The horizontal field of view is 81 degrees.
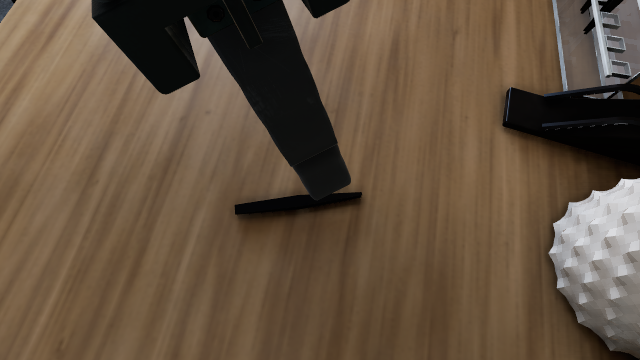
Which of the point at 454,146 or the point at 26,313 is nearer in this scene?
the point at 26,313

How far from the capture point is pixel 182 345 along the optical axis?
24.2cm

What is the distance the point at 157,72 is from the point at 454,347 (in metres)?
0.254

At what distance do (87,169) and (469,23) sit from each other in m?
0.367

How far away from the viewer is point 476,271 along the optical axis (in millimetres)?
272

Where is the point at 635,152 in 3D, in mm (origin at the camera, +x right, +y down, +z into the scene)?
(256, -22, 302)

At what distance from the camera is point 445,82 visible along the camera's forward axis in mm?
339

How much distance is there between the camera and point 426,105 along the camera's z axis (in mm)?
327

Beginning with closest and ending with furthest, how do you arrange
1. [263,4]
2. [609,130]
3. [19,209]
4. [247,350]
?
[263,4]
[247,350]
[19,209]
[609,130]

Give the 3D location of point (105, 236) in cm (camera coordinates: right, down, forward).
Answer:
(-15.3, 4.0, 26.6)

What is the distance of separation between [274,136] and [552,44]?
0.346 m

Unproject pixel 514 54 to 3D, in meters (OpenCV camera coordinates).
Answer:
(0.186, -0.120, 0.357)

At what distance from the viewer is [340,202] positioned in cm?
28.7

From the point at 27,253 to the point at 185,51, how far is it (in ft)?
0.863

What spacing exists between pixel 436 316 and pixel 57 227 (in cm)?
27.5

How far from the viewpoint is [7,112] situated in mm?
300

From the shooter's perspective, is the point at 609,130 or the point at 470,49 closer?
the point at 609,130

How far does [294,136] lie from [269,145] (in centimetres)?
15.1

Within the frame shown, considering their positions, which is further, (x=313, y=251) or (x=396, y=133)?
(x=396, y=133)

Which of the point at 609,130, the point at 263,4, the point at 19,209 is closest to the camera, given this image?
the point at 263,4

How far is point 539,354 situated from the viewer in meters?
0.253

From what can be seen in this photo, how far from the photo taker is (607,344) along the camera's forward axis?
0.835 ft

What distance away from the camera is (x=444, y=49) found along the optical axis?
0.354m
